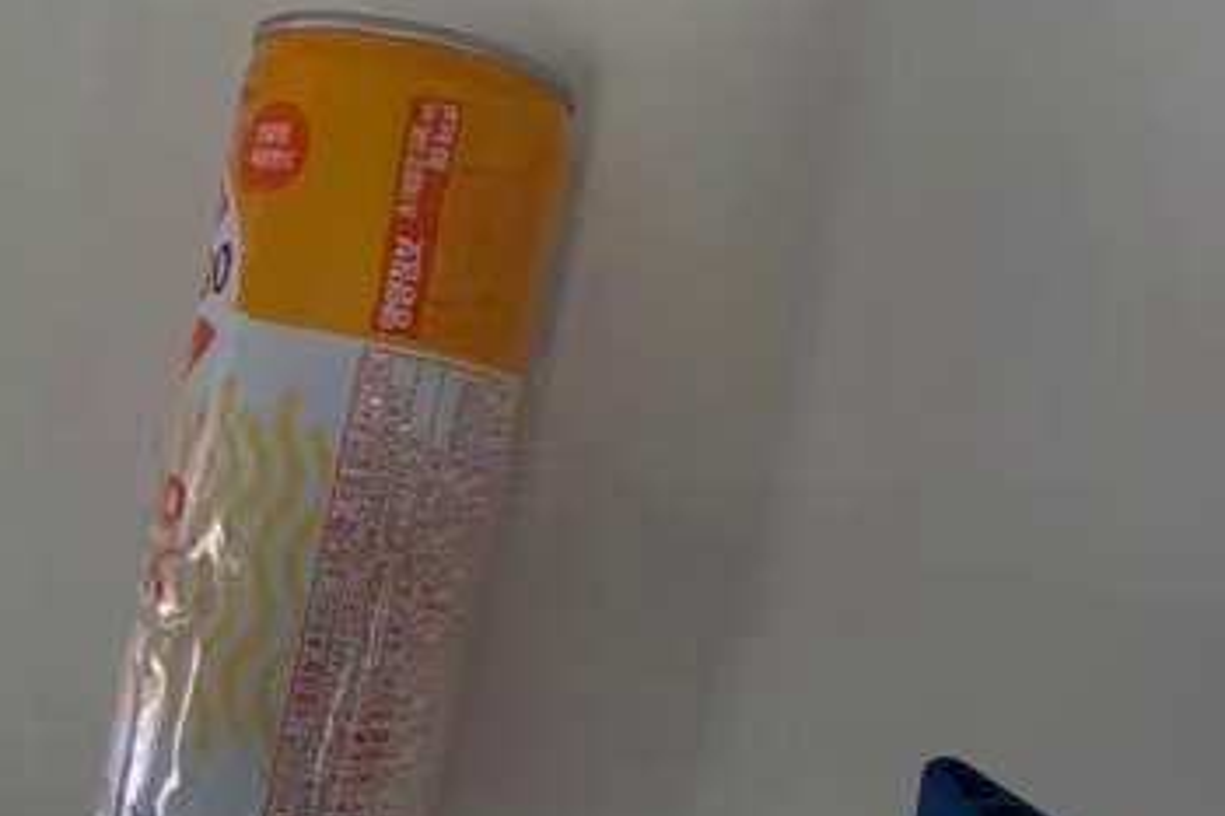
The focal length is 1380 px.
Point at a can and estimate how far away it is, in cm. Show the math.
Pixel: (344, 478)
Edges: (169, 446), (502, 515)
Apparent span = sqrt((502 - 169)^2 + (515 - 446)^2) = 340 px
Actual span ≈ 5.2 cm
Depth = focal length * actual span / apparent span = 1380 * 5.2 / 340 = 21.1 cm
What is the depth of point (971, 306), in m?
0.215
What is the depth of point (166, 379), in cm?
26.0
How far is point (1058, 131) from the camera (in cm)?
21.2
